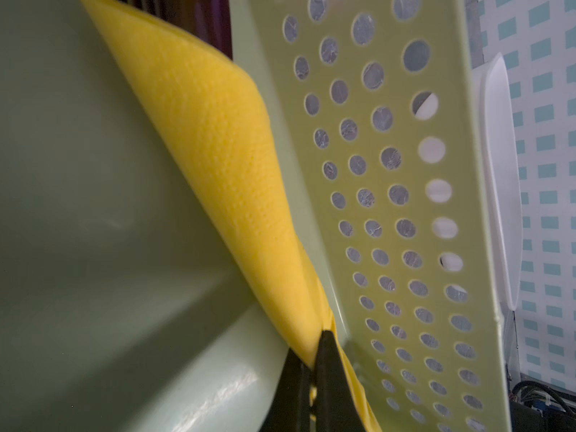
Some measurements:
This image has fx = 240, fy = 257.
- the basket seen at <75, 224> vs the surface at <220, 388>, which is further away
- The surface at <220, 388>
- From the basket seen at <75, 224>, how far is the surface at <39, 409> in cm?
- About 4.6cm
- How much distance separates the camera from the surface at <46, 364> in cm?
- About 7.4cm
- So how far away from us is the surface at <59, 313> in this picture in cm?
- About 7.5cm
